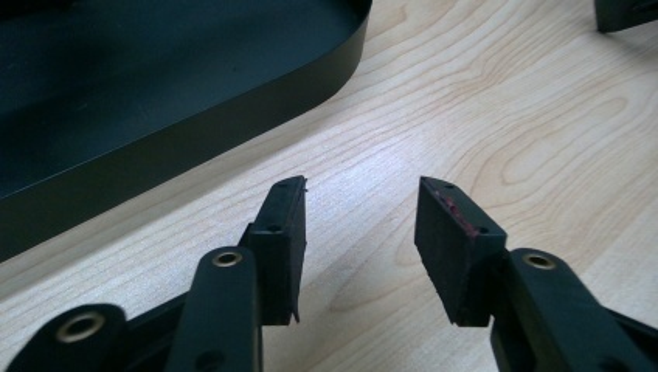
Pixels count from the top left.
pixel <95, 228> depth - 12.9 cm
distance from camera to pixel <256, 110> - 14.3 cm
deeper of pixel <311, 56> and pixel <140, 196> - pixel <311, 56>
true distance pixel <311, 56> to pixel <371, 129> - 5.8 cm
pixel <533, 92> depth - 18.7 cm
pixel <491, 175> depth estimate - 15.5 cm
pixel <491, 175> to pixel <533, 92> straight line - 6.9 cm
